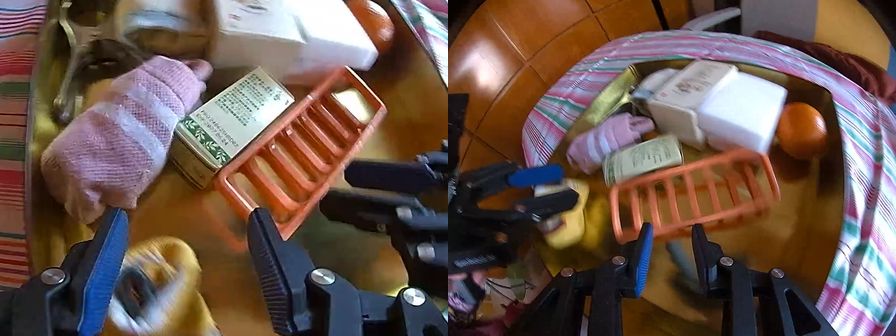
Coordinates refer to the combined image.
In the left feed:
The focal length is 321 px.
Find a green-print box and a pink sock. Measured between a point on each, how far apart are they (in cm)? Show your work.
Green-print box: at (230, 120), depth: about 16.1 cm
Pink sock: at (122, 130), depth: about 14.0 cm
Difference across the image: about 5.1 cm
Depth difference = 16.1 - 14.0 = 2.1 cm
Total distance = sqrt(difference across the image^2 + depth difference^2) = sqrt(5.1^2 + 2.1^2) = 5.5 cm
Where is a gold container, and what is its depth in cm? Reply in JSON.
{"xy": [48, 98], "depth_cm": 16.0}
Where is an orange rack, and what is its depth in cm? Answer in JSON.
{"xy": [299, 152], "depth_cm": 16.8}
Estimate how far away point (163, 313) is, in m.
0.101
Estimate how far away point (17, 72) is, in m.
0.198
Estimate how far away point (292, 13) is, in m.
0.184
